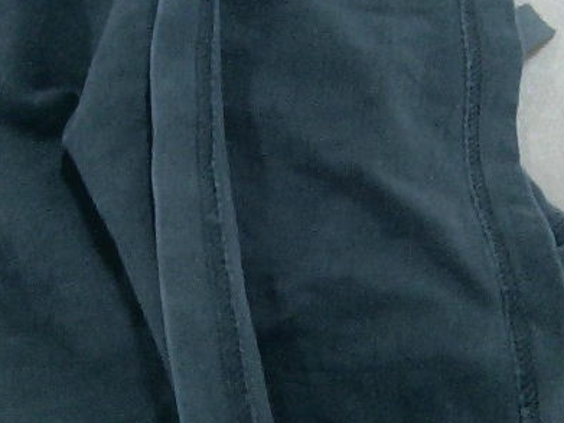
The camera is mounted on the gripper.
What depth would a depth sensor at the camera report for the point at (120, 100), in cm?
23.4 centimeters
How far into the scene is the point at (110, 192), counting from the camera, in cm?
22.6 centimeters
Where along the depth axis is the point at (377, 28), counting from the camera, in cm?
23.9 centimeters
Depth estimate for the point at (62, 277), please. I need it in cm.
22.1 centimeters
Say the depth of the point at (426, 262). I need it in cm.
20.9 centimeters
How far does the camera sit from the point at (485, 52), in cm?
23.8 centimeters
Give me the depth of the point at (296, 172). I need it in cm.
22.4 centimeters
